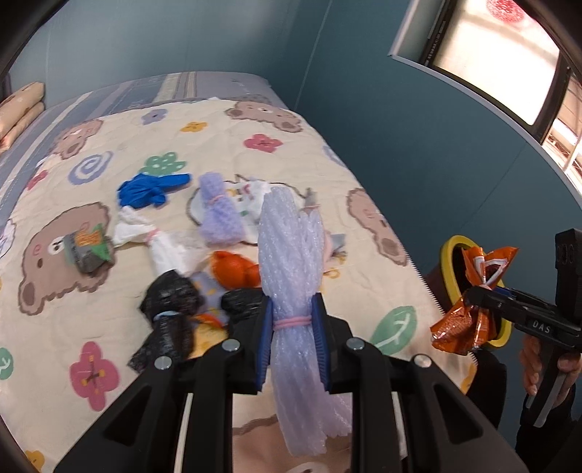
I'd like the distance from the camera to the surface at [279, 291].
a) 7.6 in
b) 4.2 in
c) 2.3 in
b
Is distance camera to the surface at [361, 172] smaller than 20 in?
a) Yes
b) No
b
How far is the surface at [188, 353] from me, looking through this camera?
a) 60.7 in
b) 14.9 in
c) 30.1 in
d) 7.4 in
d
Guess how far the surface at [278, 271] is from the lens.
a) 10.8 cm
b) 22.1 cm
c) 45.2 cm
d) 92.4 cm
a
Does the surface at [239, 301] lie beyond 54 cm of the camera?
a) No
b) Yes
a
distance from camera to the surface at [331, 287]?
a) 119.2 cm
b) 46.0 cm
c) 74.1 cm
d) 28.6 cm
d
